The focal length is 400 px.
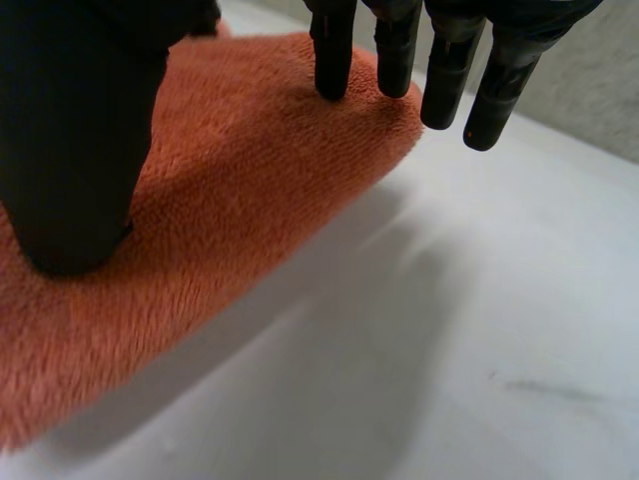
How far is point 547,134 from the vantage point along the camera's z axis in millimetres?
513

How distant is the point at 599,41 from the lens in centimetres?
49.3

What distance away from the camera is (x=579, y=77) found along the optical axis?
0.517m

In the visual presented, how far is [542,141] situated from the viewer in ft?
1.622

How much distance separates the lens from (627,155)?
51.1cm

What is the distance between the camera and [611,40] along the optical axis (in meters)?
0.485

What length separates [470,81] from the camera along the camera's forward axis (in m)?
0.601

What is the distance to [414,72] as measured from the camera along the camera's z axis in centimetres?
63.5

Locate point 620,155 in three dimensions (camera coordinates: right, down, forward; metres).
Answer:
(0.403, -0.107, 0.515)

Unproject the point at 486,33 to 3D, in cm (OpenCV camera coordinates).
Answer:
(24.9, -29.6, 56.9)

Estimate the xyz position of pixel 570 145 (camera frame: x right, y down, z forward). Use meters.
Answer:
(0.332, -0.119, 0.509)

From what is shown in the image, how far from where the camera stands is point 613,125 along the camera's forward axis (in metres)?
0.511
